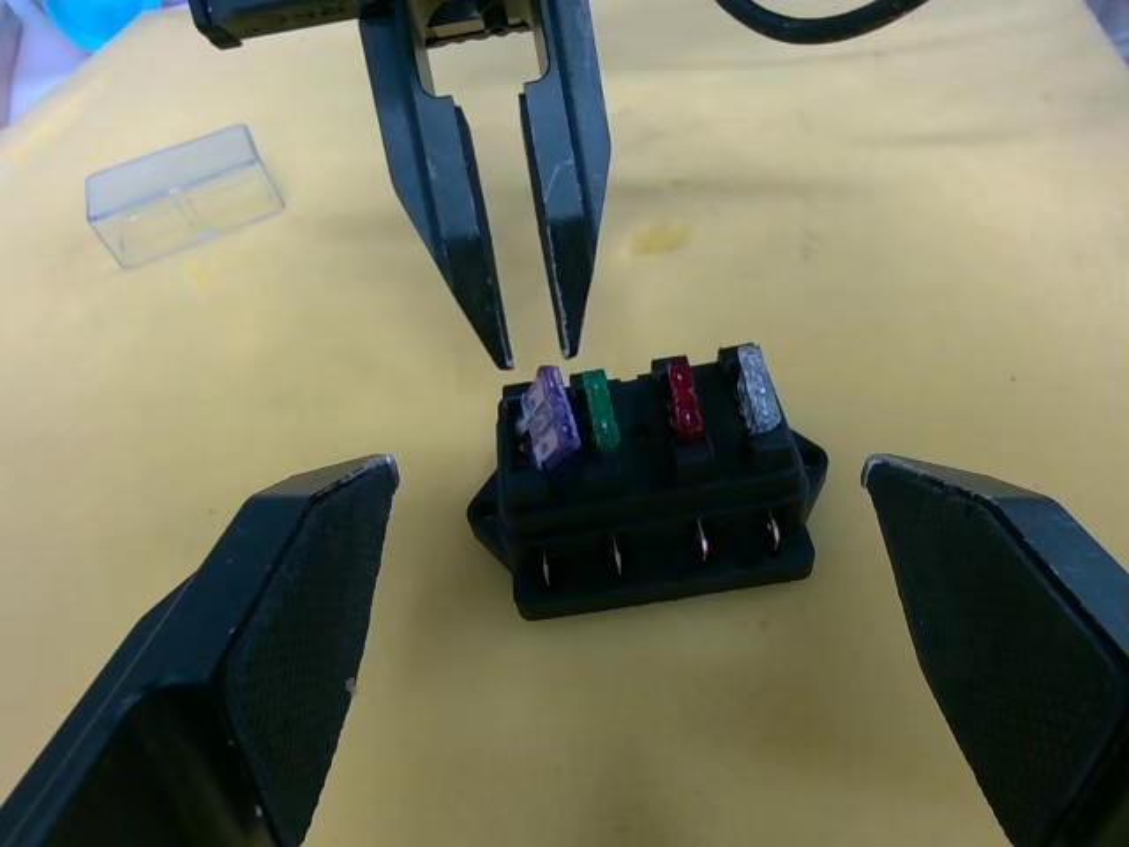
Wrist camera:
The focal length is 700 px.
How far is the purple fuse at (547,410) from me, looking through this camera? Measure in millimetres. 143 millimetres
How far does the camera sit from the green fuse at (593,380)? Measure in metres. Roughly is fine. 0.14 metres
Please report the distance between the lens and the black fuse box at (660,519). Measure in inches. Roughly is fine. 5 inches
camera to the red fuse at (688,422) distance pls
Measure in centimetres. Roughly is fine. 14 centimetres
